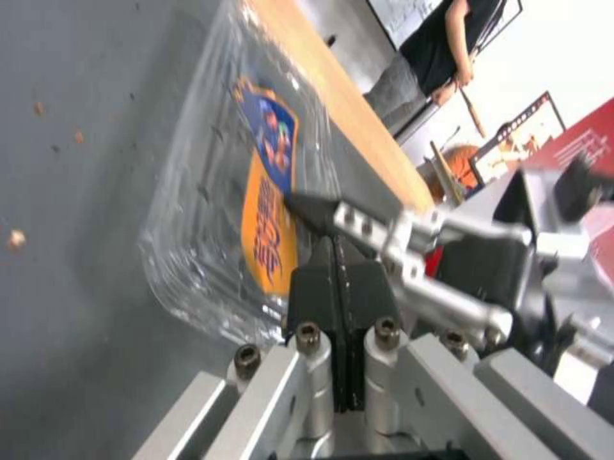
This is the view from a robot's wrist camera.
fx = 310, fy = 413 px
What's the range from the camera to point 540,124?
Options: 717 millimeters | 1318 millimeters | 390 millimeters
1318 millimeters
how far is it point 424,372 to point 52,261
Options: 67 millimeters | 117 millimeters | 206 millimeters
117 millimeters
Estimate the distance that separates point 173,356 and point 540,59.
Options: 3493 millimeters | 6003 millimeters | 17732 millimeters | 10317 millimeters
3493 millimeters
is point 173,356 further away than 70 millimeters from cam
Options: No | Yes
Yes
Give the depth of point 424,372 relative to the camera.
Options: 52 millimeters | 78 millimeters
78 millimeters
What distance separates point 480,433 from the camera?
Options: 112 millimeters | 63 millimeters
63 millimeters
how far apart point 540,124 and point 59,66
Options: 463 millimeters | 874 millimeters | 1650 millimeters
1650 millimeters
